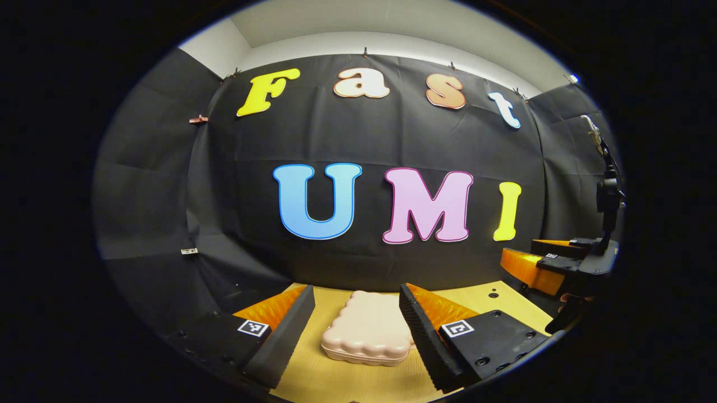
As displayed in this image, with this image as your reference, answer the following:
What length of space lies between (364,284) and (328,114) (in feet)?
2.372

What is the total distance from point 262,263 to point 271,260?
0.180ft

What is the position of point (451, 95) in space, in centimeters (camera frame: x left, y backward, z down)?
(-35.7, -53.1, -49.7)

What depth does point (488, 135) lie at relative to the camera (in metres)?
0.553

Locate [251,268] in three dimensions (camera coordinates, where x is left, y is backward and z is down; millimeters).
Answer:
(473, -627, 309)

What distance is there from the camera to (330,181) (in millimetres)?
576

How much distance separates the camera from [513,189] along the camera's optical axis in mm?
562

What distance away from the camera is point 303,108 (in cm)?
54.0

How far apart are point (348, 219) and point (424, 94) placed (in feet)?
1.960

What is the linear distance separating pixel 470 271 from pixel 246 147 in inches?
42.42

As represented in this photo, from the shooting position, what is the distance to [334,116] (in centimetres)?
54.5

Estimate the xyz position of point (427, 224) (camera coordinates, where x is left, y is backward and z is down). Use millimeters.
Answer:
(-223, -591, 75)

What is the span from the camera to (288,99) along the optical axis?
1.754ft

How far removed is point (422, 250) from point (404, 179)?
292 millimetres

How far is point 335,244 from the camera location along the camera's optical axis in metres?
0.616

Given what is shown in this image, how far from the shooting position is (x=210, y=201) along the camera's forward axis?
57.1cm

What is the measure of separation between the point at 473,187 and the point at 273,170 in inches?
28.36

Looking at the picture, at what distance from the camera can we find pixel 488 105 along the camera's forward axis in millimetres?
528
